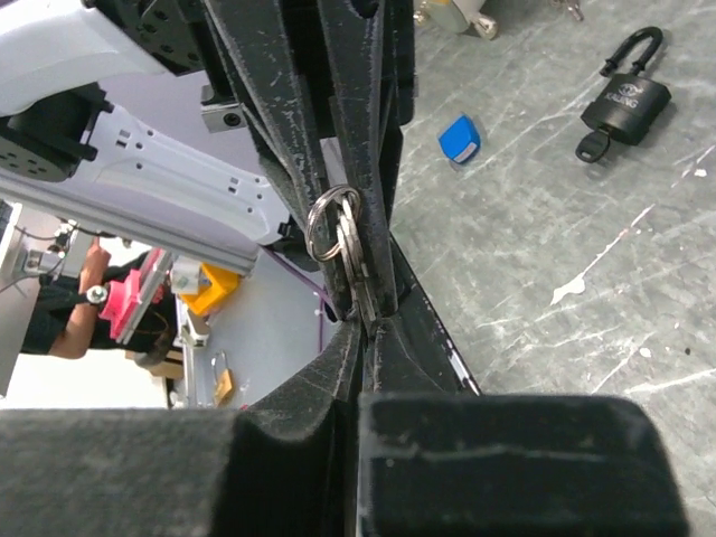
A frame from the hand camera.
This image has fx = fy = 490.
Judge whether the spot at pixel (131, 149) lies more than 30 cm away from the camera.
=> yes
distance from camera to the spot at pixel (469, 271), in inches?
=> 19.8 in, roughly.
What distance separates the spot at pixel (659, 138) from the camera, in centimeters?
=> I'd estimate 38.1 cm.
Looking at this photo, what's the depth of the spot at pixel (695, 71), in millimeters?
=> It's roughly 373 mm from the lens.
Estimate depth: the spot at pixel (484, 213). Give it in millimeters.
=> Estimated at 510 mm.
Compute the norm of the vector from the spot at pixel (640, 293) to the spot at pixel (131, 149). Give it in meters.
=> Looks like 0.445 m.
